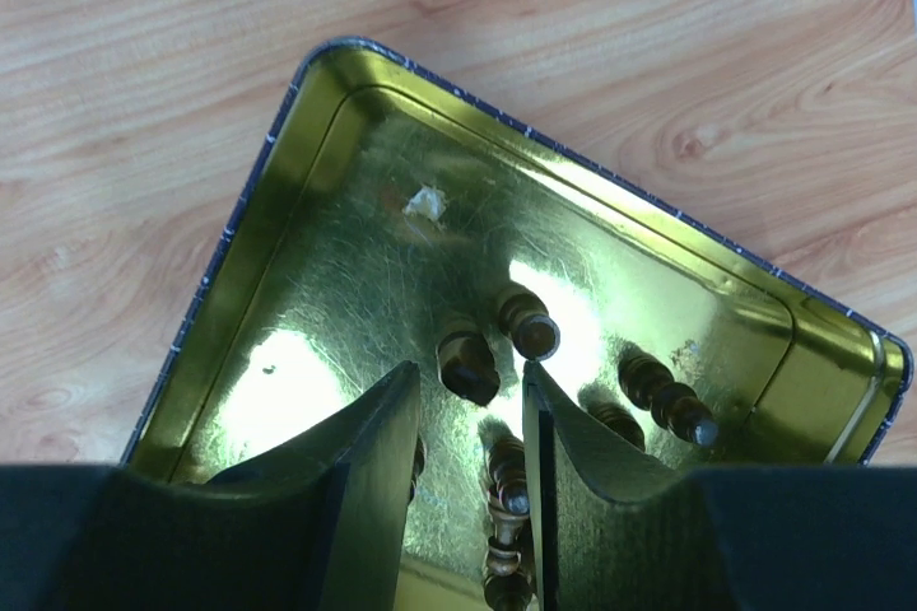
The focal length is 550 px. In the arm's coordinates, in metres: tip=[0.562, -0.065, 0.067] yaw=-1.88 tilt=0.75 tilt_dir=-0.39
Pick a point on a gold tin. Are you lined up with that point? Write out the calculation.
Gold tin: pixel (344, 267)
Going straight down, the gripper lands at: (469, 373)
Gap right in the image ≈ -0.038 m
Gap up in the image ≈ 0.027 m
Image right, in the arm's axes = (cos(yaw), sin(yaw)) = (cos(-1.88), sin(-1.88)) = (-0.304, -0.953)
Image up, in the arm's axes = (-sin(yaw), cos(yaw)) = (0.953, -0.304)
Move = gap right * image right + gap up * image up = -0.038 * (-0.304, -0.953) + 0.027 * (0.953, -0.304) = (0.037, 0.028) m
Goal = tip + move = (0.562, -0.065) + (0.037, 0.028) = (0.599, -0.037) m
Distance to move = sqrt(0.037^2 + 0.028^2) = 0.046 m
Lined up (within 0.02 m)? 0.046 >= 0.02, so no
